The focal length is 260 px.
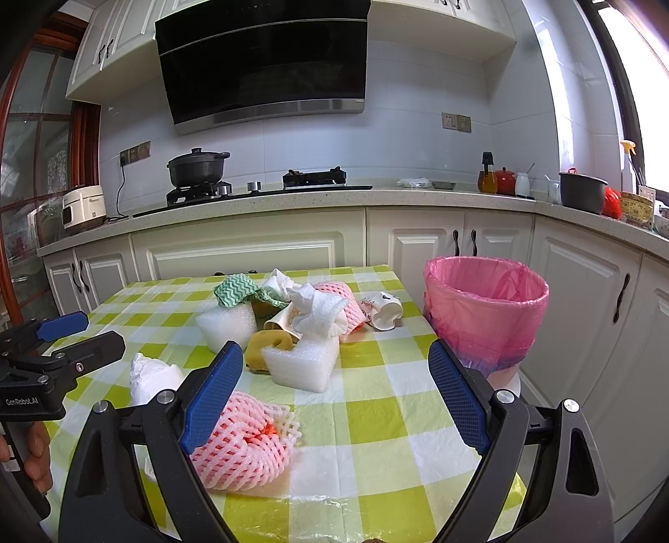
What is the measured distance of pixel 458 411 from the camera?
7.8 centimetres

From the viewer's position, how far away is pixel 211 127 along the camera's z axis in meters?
1.000

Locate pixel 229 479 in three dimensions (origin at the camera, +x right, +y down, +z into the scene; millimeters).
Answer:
(-78, 150, 134)

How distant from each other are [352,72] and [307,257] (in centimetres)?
82.6

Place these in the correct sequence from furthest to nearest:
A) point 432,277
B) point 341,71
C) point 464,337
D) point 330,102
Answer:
1. point 330,102
2. point 341,71
3. point 432,277
4. point 464,337

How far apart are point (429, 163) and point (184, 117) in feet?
3.981

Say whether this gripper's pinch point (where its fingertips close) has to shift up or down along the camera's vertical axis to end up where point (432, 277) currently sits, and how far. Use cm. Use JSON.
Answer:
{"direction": "up", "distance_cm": 3.5}

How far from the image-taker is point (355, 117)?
3.456 feet

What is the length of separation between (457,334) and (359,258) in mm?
395

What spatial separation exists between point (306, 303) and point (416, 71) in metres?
1.351

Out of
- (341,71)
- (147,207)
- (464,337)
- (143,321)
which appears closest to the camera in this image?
(464,337)

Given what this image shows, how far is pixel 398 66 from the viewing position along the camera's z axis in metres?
0.951

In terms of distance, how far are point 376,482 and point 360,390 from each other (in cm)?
11.8

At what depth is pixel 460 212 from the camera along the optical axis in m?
0.662

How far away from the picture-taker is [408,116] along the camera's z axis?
1054mm

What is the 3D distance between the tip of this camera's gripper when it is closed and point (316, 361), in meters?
0.141

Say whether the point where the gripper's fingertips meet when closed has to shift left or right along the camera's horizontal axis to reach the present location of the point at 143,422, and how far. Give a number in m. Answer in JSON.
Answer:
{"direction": "left", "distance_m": 0.060}

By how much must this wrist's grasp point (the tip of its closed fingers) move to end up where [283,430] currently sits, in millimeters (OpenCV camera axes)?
(-48, 103, 71)

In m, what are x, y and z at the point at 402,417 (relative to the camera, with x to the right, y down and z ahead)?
(0.069, 0.146, 0.233)

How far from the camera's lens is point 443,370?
0.095 metres

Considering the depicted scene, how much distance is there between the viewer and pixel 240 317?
33.9 centimetres

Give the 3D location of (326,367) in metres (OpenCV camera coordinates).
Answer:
(-0.011, 0.102, 0.277)

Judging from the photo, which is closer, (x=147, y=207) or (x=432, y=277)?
(x=432, y=277)

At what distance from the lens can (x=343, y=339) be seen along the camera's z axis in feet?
1.198

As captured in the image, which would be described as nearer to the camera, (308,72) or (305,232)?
(305,232)

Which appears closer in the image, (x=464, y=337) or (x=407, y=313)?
(x=464, y=337)

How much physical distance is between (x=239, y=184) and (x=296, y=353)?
1.102m
